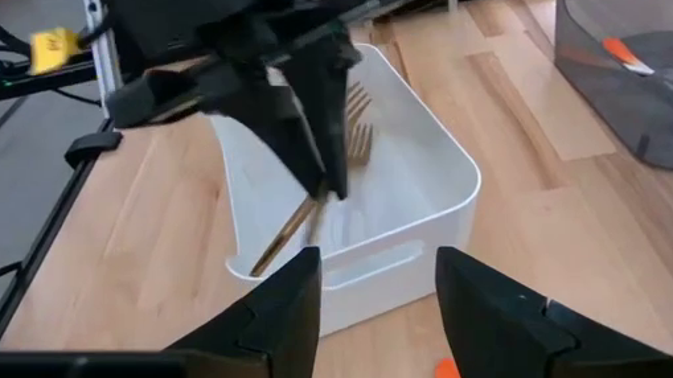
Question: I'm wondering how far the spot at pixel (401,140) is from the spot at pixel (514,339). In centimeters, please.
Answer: 28 centimetres

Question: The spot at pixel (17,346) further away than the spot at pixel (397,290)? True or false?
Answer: true

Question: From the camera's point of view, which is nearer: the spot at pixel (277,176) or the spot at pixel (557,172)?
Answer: the spot at pixel (557,172)

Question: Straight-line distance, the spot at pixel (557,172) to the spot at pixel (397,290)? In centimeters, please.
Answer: 16 centimetres

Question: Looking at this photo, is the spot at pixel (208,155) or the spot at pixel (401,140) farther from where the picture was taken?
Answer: the spot at pixel (208,155)

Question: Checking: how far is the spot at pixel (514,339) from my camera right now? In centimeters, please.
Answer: 7 centimetres

